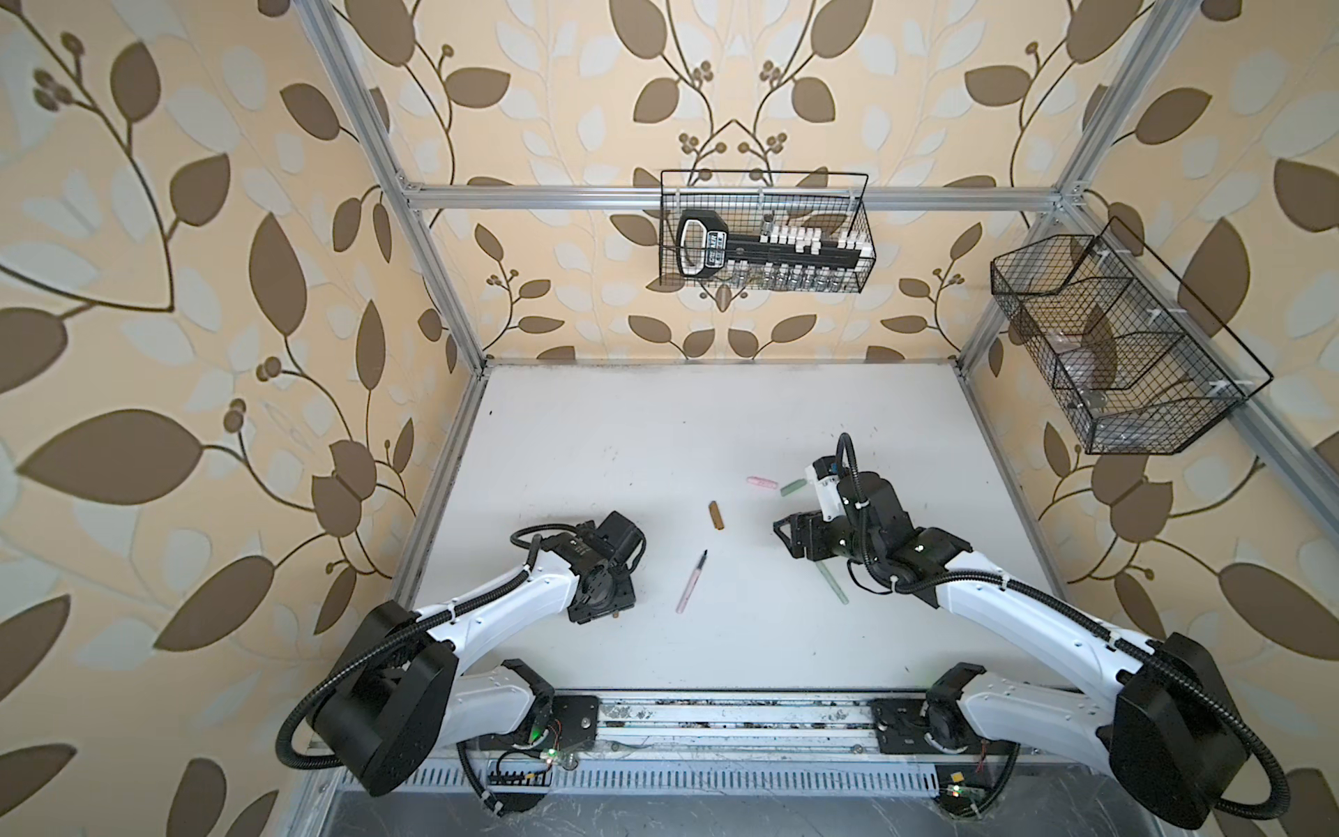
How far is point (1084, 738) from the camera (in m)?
0.485
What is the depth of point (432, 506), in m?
1.044
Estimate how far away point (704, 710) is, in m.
0.778
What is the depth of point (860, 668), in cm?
82.1
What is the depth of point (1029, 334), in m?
0.824
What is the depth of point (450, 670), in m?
0.435
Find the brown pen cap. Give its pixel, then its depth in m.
(717, 519), 0.964 m
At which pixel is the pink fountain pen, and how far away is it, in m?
(691, 586), 0.883 m
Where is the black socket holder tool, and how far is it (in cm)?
(775, 257), 85.5 cm
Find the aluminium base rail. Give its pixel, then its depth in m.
(648, 744), 0.738 m
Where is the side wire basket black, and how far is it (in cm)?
(1077, 304), 87.0 cm
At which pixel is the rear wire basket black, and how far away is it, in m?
(723, 229), 0.827 m
